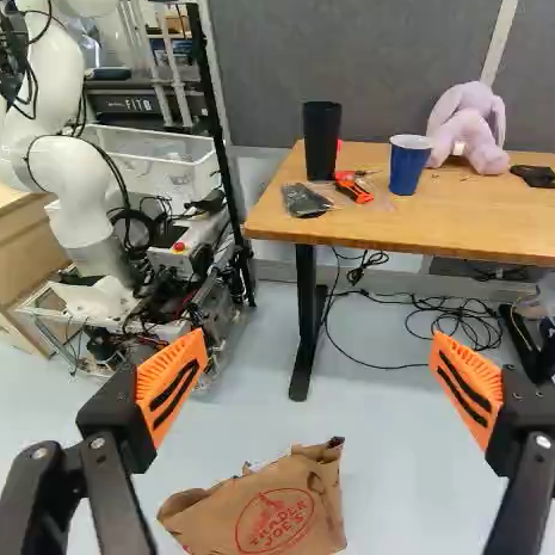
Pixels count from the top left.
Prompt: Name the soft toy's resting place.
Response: On the wooden-topped table

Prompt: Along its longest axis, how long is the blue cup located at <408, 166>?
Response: Taking its longest dimension, the blue cup located at <408, 166> measures about 13.1 centimeters.

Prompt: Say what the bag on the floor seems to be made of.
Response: Brown paper

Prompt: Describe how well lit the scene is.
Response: The scene is brightly and fairly evenly lit.

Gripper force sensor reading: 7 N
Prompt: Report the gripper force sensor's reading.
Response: The gripper force sensor reads 7 N.

